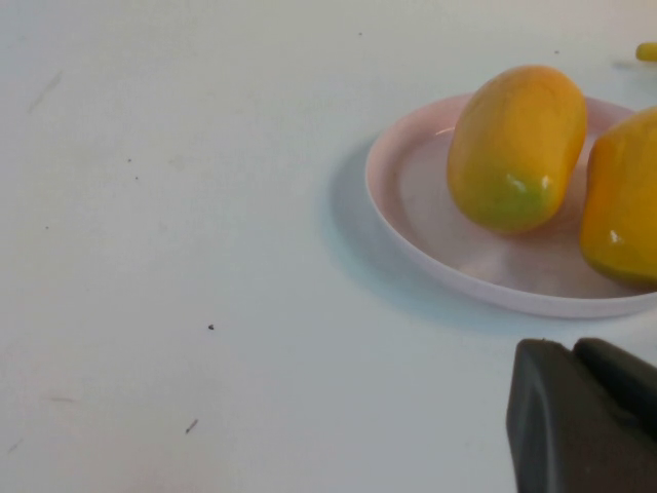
Measured point to point, the fruit at (520, 127) and the pink plate at (535, 272) are 7.0 cm apart.
In reality, the fruit at (520, 127) is 6.3 cm wide.
